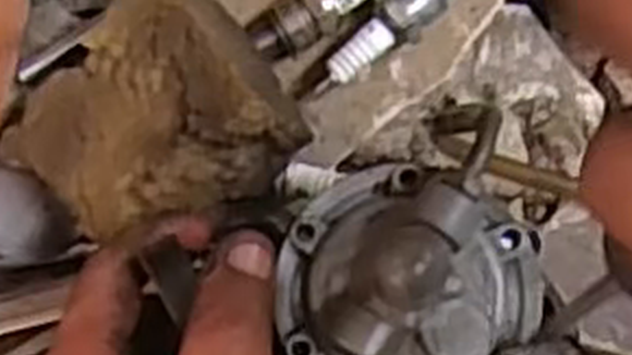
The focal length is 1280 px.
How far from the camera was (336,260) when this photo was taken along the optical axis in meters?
0.375

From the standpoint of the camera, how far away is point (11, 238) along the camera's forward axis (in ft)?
1.525

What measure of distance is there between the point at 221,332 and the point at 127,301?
46 mm

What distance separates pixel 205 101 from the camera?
0.418 meters

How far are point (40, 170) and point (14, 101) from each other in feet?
0.152

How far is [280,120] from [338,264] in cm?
6.8

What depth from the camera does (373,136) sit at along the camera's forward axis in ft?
1.563

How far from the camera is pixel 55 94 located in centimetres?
45.3

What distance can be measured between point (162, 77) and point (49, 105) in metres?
0.048

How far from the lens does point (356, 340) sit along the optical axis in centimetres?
35.0

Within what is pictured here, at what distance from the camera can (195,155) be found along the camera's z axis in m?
0.422

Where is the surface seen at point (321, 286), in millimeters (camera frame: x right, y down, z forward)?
(2, 32, 373)

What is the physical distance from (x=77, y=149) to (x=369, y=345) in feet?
0.481

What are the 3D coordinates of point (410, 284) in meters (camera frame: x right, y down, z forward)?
(0.024, 0.027, 0.331)

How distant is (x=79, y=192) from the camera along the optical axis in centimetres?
43.5

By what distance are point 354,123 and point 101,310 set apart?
0.137m

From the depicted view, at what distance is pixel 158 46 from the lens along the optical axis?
1.426 feet

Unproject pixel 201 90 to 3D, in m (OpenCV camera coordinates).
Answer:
(-0.038, -0.029, 0.421)
